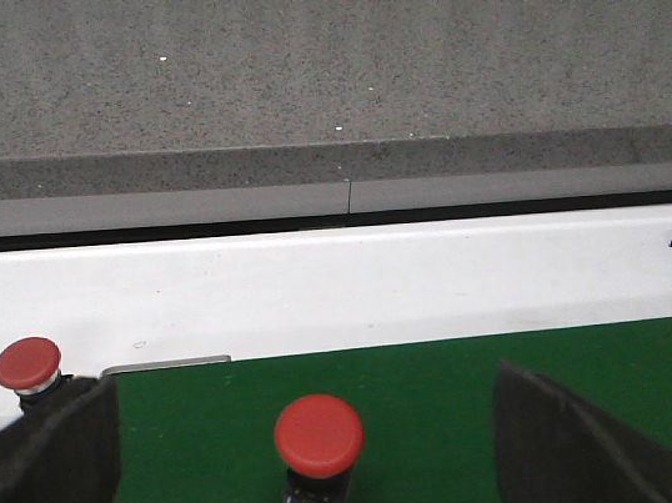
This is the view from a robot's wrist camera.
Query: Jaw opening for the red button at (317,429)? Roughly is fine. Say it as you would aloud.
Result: four centimetres
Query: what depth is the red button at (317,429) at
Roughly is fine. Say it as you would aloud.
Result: twenty-seven centimetres
